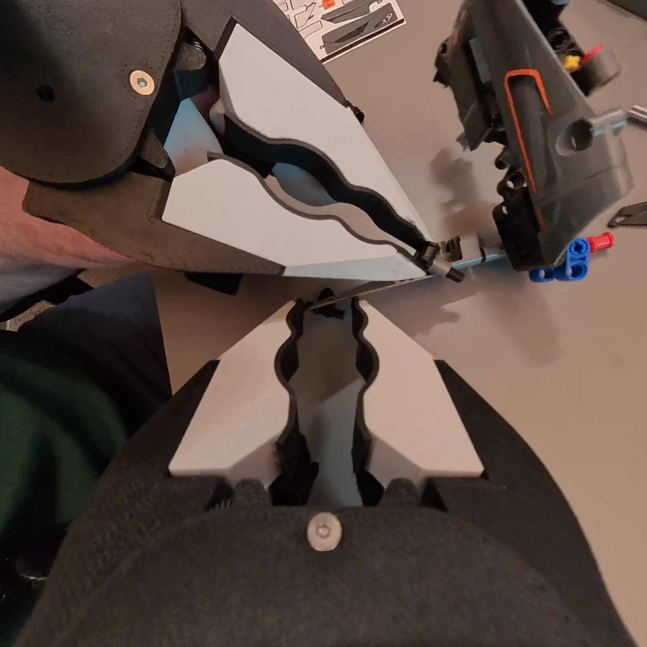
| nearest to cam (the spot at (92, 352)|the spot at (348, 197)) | The spot at (348, 197). |
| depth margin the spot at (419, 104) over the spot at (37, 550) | 2 inches. |
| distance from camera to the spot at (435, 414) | 3 inches. |
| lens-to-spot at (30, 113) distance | 3 inches. |
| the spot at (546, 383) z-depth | 5 inches. |
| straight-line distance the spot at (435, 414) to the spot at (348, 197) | 3 inches. |
